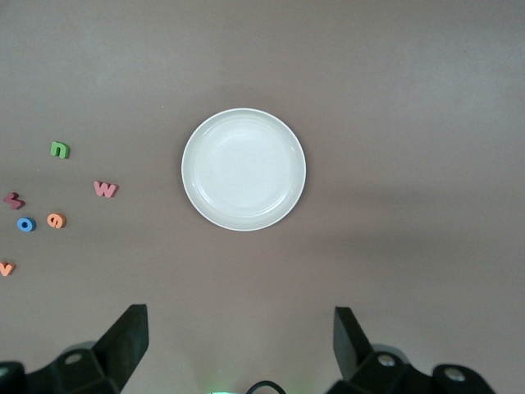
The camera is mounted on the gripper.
Input: Teleop check: in the wrist view, should I jog up or down to line up with the plate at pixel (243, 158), and how far? Answer in a sentence.
Output: It's 84 mm up.
Input: Sideways move to line up with the plate, please. Reply in plain English.
Output: 21 mm to the left to line up with the plate.
Input: What's the approach distance from the fingertips to the plate? Tell me briefly.
Output: 369 mm ahead.
